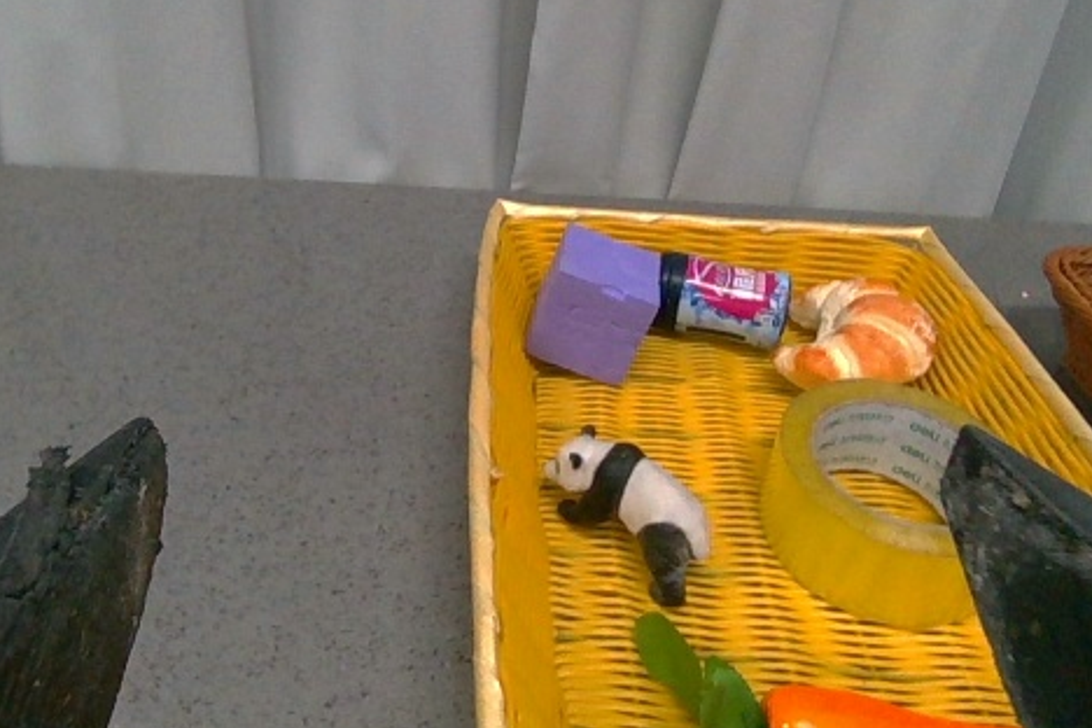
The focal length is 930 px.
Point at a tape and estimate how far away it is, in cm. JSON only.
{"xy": [885, 568], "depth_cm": 39.2}
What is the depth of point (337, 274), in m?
0.63
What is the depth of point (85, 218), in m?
0.67
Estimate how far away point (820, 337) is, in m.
0.55
